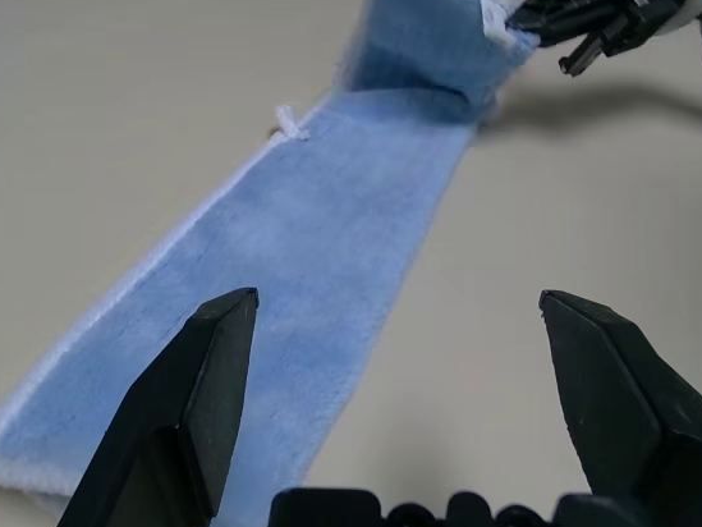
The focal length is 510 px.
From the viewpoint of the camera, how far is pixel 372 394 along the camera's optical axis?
19.8cm

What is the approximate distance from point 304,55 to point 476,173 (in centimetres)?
18.6

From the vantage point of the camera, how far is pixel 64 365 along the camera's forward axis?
18.7cm

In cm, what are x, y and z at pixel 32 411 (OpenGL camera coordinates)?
(-11.0, -5.1, -17.4)

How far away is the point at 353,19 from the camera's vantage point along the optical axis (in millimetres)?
462

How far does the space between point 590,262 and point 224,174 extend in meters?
0.203

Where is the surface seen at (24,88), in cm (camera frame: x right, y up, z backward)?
(-22.1, 11.8, -33.6)

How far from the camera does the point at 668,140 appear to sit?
0.358 meters

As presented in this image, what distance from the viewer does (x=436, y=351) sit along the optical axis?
0.703ft

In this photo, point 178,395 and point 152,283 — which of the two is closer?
point 178,395

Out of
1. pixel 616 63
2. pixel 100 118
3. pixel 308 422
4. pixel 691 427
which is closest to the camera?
pixel 691 427

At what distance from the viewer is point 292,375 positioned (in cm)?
19.5

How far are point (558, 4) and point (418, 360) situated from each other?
0.258 meters

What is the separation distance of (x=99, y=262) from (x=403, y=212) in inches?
5.89

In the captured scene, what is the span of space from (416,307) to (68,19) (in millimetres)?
399

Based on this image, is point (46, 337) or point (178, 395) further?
point (46, 337)

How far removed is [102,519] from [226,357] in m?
0.041

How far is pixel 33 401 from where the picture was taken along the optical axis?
0.582 feet

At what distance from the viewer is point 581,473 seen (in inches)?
7.20

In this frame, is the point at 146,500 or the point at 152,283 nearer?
the point at 146,500

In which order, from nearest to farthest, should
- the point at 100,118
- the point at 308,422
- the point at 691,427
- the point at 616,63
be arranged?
the point at 691,427
the point at 308,422
the point at 100,118
the point at 616,63

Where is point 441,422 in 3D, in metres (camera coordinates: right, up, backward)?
(0.034, -0.060, -0.192)

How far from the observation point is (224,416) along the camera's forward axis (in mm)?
97
